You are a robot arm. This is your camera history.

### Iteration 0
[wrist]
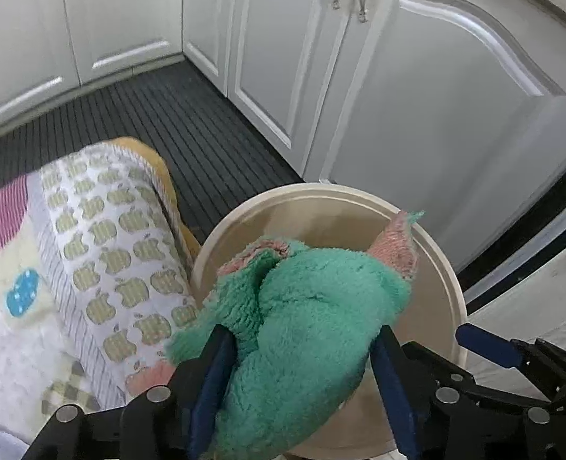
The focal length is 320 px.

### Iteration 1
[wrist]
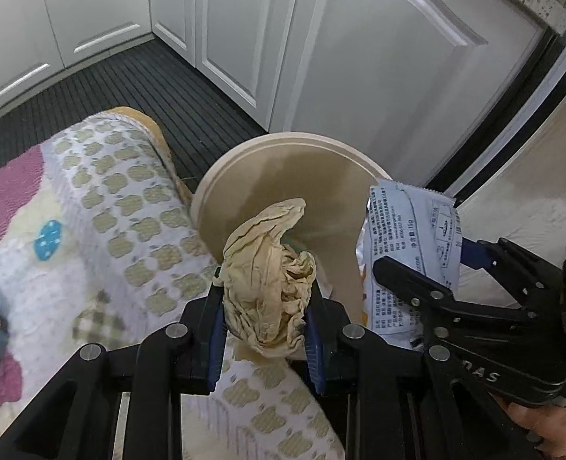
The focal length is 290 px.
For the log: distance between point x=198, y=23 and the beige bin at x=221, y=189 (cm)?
around 80.8 cm
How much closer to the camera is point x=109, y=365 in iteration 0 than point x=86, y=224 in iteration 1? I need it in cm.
3.0 cm
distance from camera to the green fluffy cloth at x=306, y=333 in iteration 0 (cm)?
around 9.8 cm
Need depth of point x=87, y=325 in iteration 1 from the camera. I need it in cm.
around 15.7 cm
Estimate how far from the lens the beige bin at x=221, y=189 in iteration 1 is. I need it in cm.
around 32.6 cm
